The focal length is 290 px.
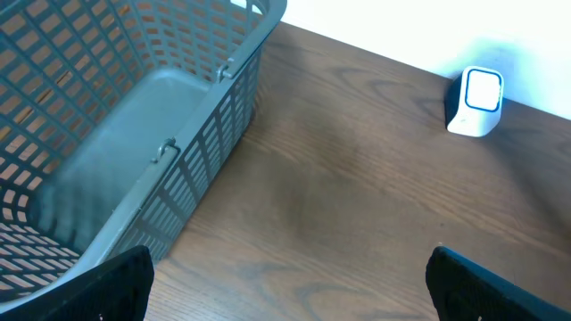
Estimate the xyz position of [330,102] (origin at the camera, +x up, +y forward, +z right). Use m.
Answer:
(0.127, 0.627, 0.093)

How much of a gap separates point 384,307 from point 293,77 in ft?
1.582

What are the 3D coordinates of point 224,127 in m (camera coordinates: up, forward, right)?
(0.045, 0.387, -0.084)

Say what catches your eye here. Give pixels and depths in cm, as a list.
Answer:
- grey basket (206, 144): 34.5 cm

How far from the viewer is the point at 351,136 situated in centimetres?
59.6

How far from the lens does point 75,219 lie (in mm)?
462

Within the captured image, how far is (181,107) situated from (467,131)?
1.945 ft

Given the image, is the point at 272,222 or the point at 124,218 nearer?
the point at 124,218

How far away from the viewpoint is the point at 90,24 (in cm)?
42.0

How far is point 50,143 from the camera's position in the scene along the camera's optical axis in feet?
1.456

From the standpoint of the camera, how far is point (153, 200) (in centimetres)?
28.0

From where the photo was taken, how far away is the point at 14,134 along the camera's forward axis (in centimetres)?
38.7

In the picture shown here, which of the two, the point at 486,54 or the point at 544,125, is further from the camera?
the point at 544,125

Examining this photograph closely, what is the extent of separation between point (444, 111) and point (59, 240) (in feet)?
2.539

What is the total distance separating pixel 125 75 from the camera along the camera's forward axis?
52.6 cm

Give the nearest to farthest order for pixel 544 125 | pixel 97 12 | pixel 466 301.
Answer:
pixel 466 301, pixel 97 12, pixel 544 125

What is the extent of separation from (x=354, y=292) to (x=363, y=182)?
0.642 ft

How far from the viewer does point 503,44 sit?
1.911ft
